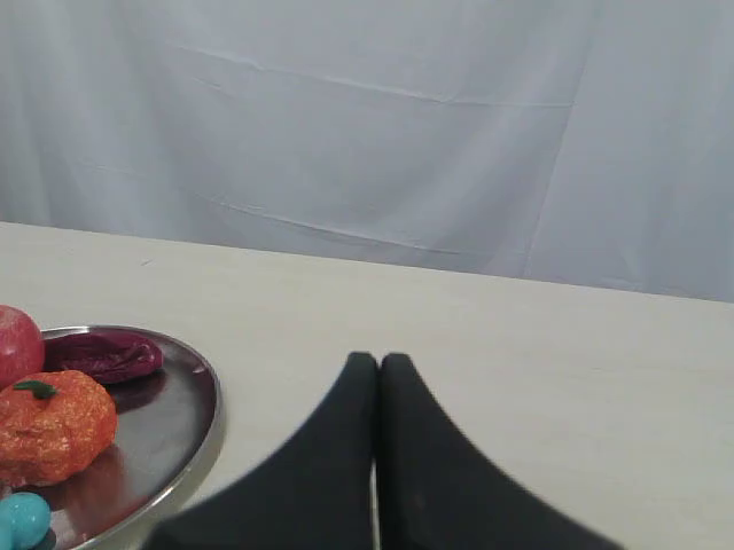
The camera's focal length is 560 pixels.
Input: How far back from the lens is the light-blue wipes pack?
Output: I don't see the light-blue wipes pack anywhere in the frame.
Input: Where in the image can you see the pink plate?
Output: This image doesn't seem to have a pink plate in it.
Input: Find a plate and give the pixel.
Output: <196, 424>
Input: How much farther into the scene does point <398, 30> lie than point <618, 384>?
Output: around 45.1 cm
Input: Does the gap between the lens and point <150, 182> exceed 60 cm? (yes/no)
Output: yes
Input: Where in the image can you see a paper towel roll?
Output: I can't tell, because I don't see any paper towel roll.
